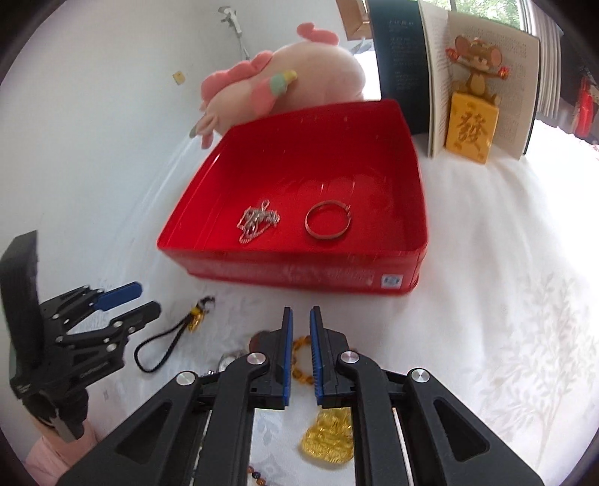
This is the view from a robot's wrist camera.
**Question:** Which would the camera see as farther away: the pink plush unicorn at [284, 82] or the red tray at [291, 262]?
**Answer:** pink plush unicorn

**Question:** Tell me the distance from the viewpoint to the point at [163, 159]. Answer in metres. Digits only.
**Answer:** 1.074

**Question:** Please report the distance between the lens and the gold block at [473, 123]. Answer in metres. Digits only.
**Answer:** 0.190

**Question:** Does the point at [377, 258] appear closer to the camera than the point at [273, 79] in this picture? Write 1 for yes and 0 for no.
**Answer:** 1

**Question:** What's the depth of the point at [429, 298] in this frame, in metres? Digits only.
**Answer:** 0.168

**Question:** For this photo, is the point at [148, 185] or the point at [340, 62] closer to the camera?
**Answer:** point at [340, 62]

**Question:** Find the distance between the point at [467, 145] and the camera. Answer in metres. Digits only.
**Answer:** 0.220

